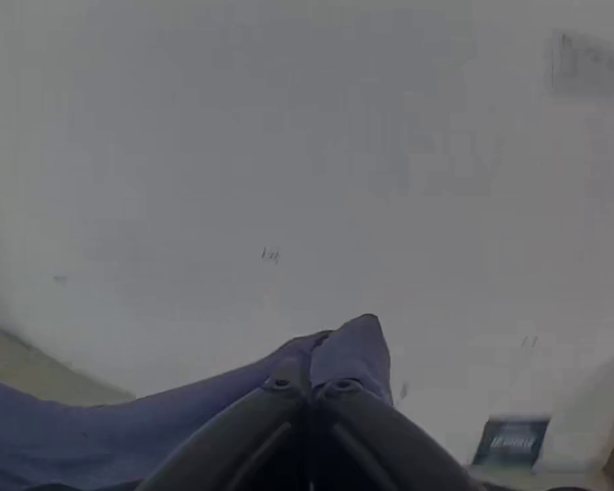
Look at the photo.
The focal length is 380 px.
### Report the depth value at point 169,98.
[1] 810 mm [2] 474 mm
1

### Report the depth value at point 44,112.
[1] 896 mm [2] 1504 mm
1

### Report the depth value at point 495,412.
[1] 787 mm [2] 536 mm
1

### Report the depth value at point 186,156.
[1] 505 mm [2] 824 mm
2

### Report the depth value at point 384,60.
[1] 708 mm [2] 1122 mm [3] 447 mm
1

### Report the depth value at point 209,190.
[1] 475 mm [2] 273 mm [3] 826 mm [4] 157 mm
3

